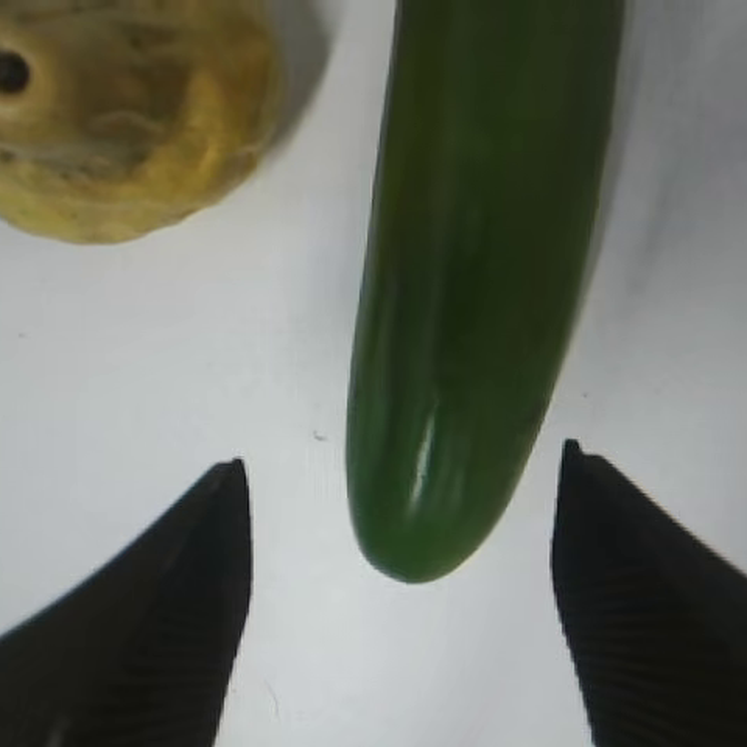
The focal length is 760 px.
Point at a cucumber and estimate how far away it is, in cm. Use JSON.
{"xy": [484, 234], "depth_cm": 15.1}
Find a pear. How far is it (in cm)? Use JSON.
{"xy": [97, 109], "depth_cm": 12.3}
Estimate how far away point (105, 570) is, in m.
0.086
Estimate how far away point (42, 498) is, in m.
0.222
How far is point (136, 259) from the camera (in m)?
0.205
